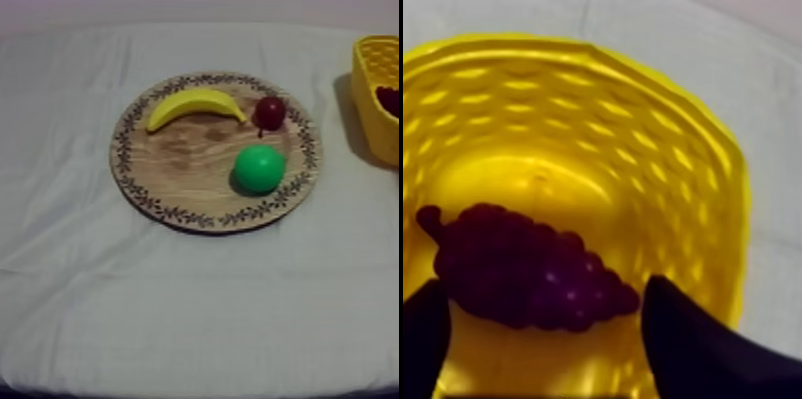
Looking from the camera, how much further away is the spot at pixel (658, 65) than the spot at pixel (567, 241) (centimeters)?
9.3

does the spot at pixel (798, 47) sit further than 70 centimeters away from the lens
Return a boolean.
False

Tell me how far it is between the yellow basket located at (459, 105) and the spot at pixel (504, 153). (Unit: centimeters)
6.0

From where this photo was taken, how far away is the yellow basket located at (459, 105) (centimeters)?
20.2

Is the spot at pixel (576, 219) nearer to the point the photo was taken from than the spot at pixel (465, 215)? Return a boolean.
False

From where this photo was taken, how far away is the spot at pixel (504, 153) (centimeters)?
25.8

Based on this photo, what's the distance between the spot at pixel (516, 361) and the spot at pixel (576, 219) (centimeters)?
9.7

